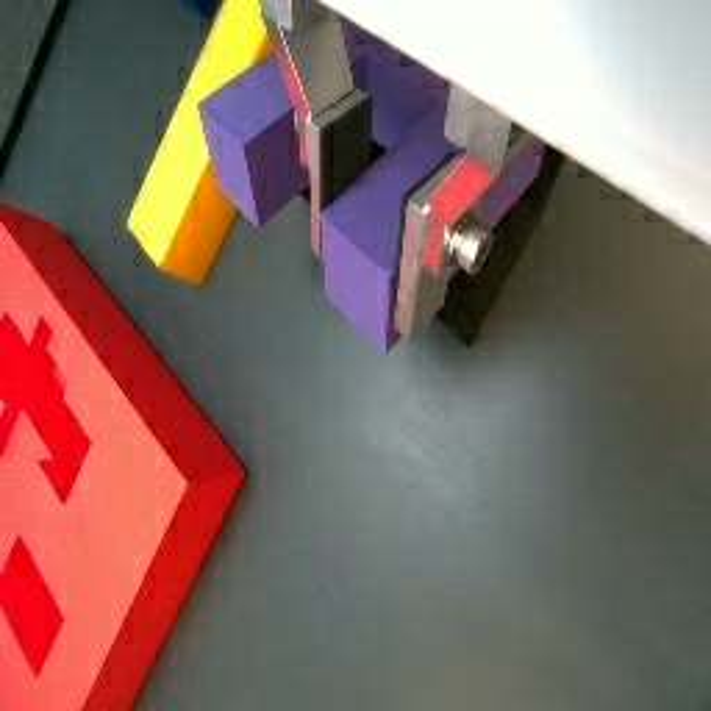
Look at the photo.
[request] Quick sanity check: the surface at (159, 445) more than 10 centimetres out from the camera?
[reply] yes
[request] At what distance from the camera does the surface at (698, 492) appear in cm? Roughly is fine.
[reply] About 18 centimetres.
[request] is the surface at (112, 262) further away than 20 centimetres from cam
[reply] yes
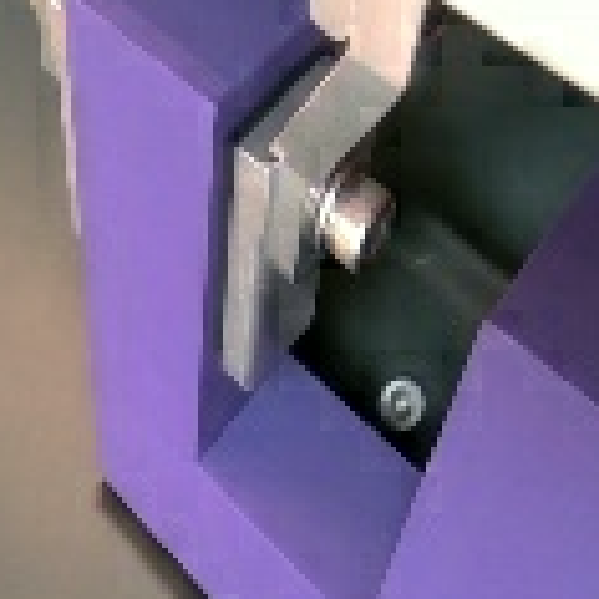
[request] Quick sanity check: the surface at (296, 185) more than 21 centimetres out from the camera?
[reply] no
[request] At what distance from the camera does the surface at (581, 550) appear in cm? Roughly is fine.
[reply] About 15 centimetres.
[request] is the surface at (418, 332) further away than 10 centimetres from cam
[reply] yes
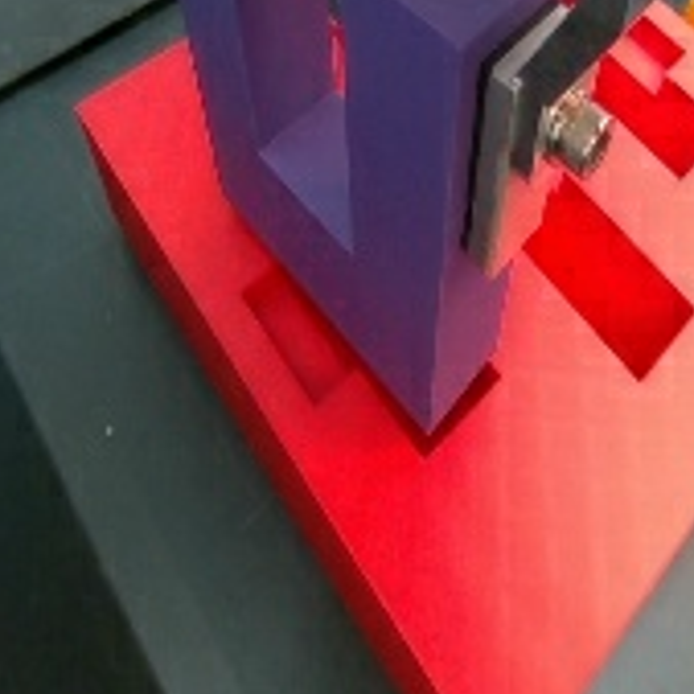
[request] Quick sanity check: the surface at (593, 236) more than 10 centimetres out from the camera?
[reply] yes
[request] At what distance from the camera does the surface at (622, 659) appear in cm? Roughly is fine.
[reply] About 22 centimetres.
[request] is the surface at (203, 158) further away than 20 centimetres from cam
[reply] yes
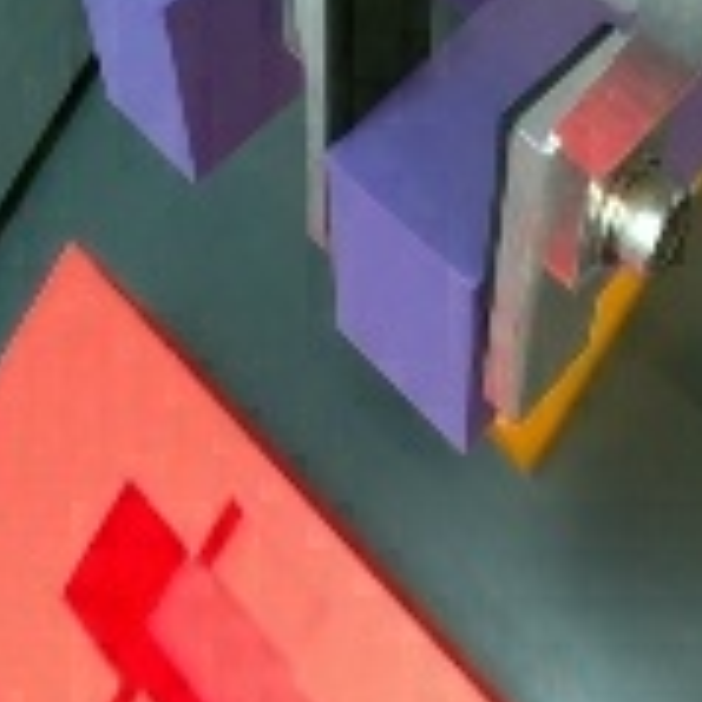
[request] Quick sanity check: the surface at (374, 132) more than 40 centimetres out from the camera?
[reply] no
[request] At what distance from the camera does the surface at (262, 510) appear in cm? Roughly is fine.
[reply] About 26 centimetres.
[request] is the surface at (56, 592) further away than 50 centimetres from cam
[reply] no
